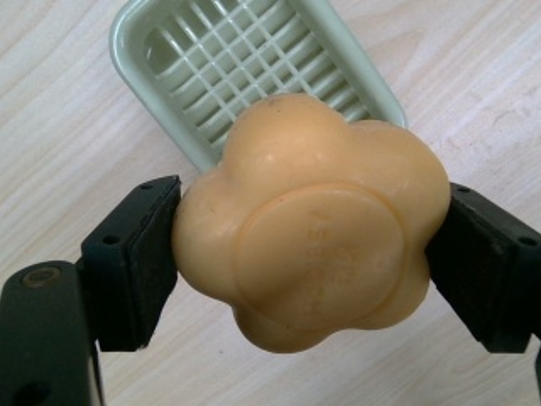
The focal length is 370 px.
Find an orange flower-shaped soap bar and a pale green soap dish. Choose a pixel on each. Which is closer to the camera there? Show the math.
Orange flower-shaped soap bar: at (308, 220), depth ≈ 7.5 cm
Pale green soap dish: at (208, 54), depth ≈ 16.6 cm
Depths: 7.5 < 16.6
Closer: orange flower-shaped soap bar
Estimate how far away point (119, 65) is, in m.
0.151
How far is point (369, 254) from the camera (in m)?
0.079
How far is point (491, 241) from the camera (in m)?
0.075
